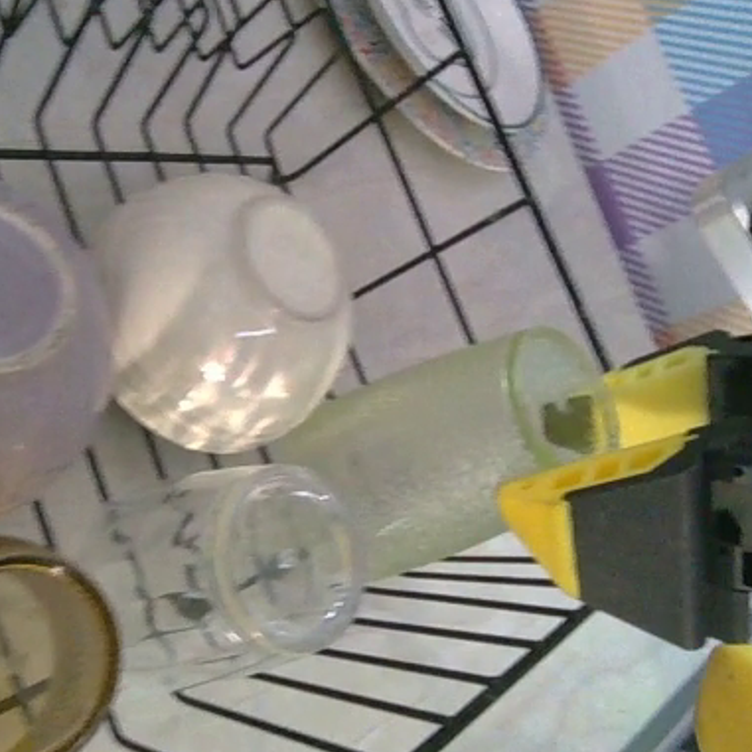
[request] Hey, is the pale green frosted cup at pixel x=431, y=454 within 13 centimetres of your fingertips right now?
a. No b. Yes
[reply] a. No
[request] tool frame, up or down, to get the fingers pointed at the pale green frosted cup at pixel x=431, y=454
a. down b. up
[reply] a. down
